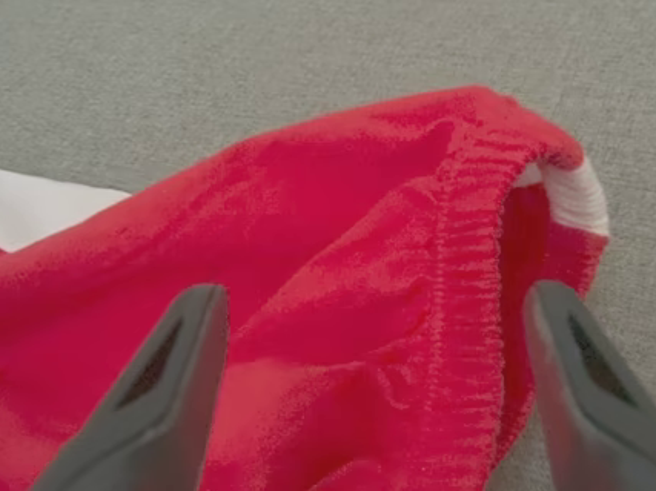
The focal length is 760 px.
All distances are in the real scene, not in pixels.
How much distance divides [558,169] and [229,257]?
76 mm

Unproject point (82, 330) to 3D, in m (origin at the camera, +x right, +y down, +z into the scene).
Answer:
(-0.058, 0.020, 0.185)

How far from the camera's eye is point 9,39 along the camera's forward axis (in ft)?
1.060

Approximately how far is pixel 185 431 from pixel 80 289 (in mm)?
105

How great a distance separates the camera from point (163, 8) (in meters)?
0.315

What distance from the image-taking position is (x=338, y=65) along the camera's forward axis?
25.6 cm

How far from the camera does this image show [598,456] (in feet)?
0.253

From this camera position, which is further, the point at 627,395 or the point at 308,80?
the point at 308,80

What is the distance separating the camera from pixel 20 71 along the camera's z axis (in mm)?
301

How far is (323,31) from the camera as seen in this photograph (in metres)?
0.273

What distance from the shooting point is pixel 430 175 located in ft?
0.482

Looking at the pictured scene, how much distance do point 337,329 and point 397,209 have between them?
0.026 metres

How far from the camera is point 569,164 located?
133 millimetres

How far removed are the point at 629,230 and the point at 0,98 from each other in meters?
0.231

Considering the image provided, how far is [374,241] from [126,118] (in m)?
0.145

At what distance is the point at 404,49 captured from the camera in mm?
255

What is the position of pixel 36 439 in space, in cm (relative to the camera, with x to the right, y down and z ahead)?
(-6.6, 4.4, 18.0)

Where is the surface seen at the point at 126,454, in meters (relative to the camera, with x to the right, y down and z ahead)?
(-0.020, 0.021, 0.078)

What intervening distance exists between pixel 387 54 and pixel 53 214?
118 mm
